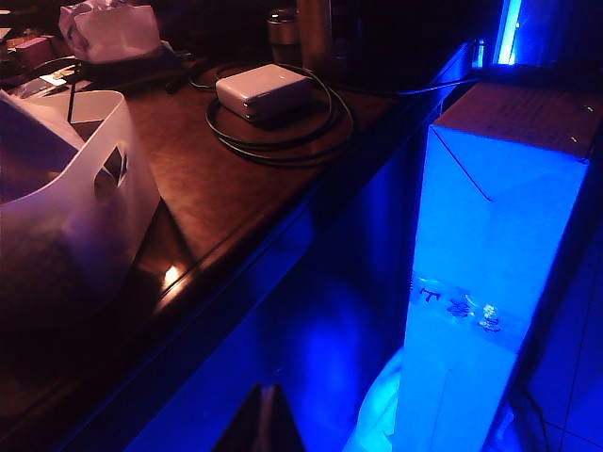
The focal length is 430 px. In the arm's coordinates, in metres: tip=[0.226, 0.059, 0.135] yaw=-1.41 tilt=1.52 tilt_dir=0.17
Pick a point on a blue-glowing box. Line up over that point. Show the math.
Blue-glowing box: pixel (499, 245)
Spot straight below the gripper: below the image
Error right in the image ≈ 0.154 m
Error up in the image ≈ 0.237 m
Image right, in the arm's axes = (cos(yaw), sin(yaw)) = (cos(-1.41), sin(-1.41)) = (0.160, -0.987)
Image up, in the arm's axes = (-sin(yaw), cos(yaw)) = (0.987, 0.160)
Move = error right × image right + error up × image up = 0.154 × (0.160, -0.987) + 0.237 × (0.987, 0.160) = (0.259, -0.114) m
Goal = tip + move = (0.226, 0.059) + (0.259, -0.114) = (0.485, -0.055) m
Distance to move = √(0.259² + (-0.114)²) = 0.283 m
Lined up before moving (within 0.02 m)? 0.283 ≥ 0.02, so no
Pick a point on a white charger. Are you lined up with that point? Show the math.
White charger: pixel (262, 91)
Spot straight below the gripper: below the image
Error right in the image ≈ -0.049 m
Error up in the image ≈ 0.383 m
Image right, in the arm's axes = (cos(yaw), sin(yaw)) = (cos(-1.41), sin(-1.41)) = (0.160, -0.987)
Image up, in the arm's axes = (-sin(yaw), cos(yaw)) = (0.987, 0.160)
Move = error right × image right + error up × image up = -0.049 × (0.160, -0.987) + 0.383 × (0.987, 0.160) = (0.370, 0.110) m
Goal = tip + move = (0.226, 0.059) + (0.370, 0.110) = (0.596, 0.169) m
Distance to move = √(0.370² + 0.110²) = 0.386 m
Lined up (within 0.02 m)? 0.386 ≥ 0.02, so no
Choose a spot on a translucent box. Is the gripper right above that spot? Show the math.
Translucent box: pixel (66, 208)
Spot straight below the gripper: below the image
Error right in the image ≈ -0.117 m
Error up in the image ≈ 0.123 m
Image right, in the arm's axes = (cos(yaw), sin(yaw)) = (cos(-1.41), sin(-1.41)) = (0.160, -0.987)
Image up, in the arm's axes = (-sin(yaw), cos(yaw)) = (0.987, 0.160)
Move = error right × image right + error up × image up = -0.117 × (0.160, -0.987) + 0.123 × (0.987, 0.160) = (0.103, 0.135) m
Goal = tip + move = (0.226, 0.059) + (0.103, 0.135) = (0.329, 0.194) m
Distance to move = √(0.103² + 0.135²) = 0.170 m
Lined up (within 0.02 m)? 0.170 ≥ 0.02, so no
